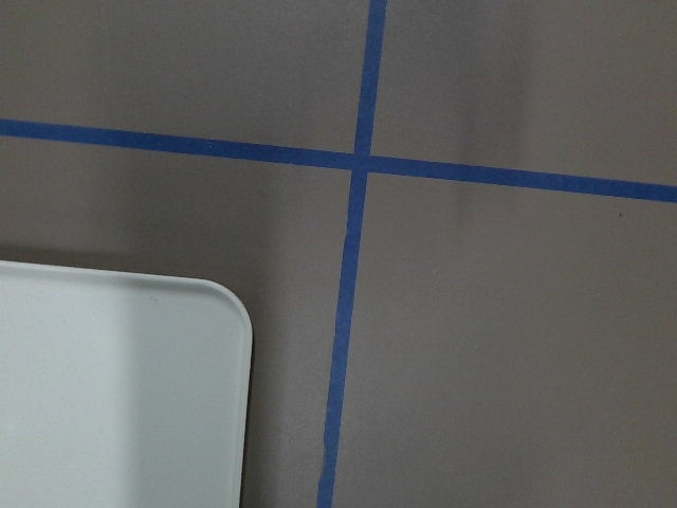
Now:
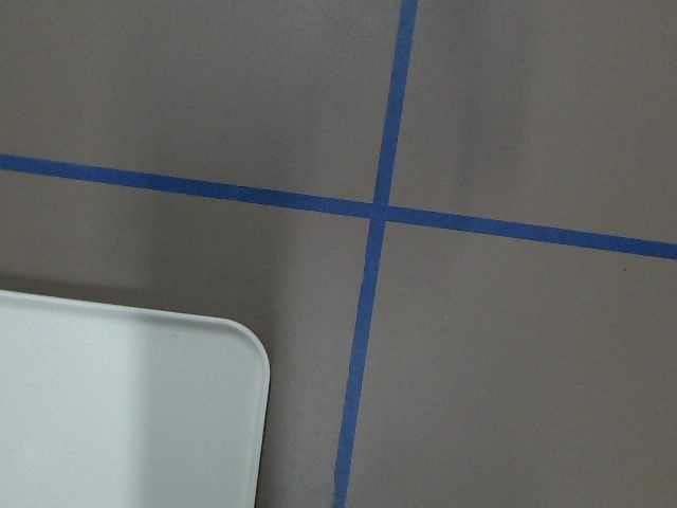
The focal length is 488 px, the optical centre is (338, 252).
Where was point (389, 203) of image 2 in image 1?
[371, 153]
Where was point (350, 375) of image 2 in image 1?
[337, 334]
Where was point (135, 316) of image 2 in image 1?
[112, 281]
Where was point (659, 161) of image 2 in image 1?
[657, 98]
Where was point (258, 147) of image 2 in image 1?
[231, 98]
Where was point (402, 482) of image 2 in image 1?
[394, 442]
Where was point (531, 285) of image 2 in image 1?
[523, 234]
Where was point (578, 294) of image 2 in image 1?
[572, 243]
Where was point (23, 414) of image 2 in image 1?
[3, 384]
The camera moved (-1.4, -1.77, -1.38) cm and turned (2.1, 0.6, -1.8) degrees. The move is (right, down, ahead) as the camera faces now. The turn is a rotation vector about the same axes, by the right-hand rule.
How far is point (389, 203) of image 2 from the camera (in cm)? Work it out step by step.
In image 1: (371, 153)
Lens distortion: small
Corrected for the turn = (371, 153) rotated by (-2.1, -0.6, 1.8) degrees = (368, 173)
Shift in y = 173 - 203 = -30 px
Pixels from centre = 173 - 252 = -79 px
Depth = (focal length * move down - pixels from centre * move ahead) / shift = (488 * (-1.77) - (-79) * (-1.38)) / (-30) = (-863.76 - 109.02) / (-30) = -972.78 / (-30) = 32.4 cm
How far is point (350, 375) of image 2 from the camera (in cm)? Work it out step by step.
In image 1: (337, 334)
Lens distortion: small
Corrected for the turn = (337, 334) rotated by (-2.1, -0.6, 1.8) degrees = (329, 352)
Shift in y = 352 - 375 = -23 px
Pixels from centre = 352 - 252 = 100 px
Depth = (focal length * move down - pixels from centre * move ahead) / shift = (488 * (-1.77) - 100 * (-1.38)) / (-23) = (-863.76 - (-138)) / (-23) = -725.76 / (-23) = 31.6 cm
